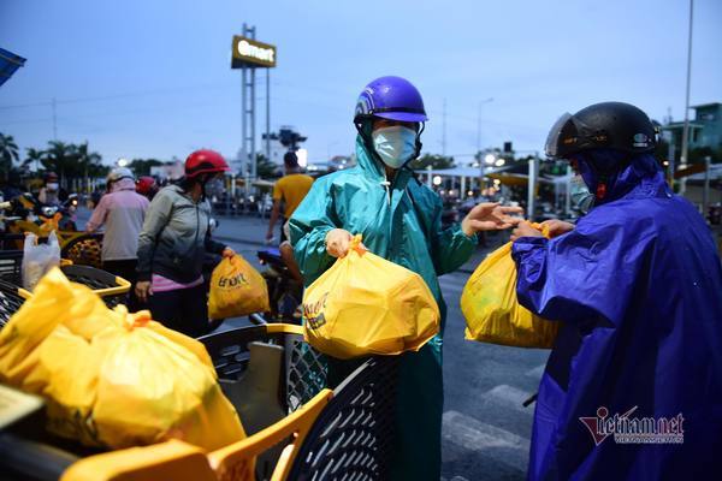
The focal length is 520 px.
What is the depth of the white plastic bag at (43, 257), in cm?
276.6
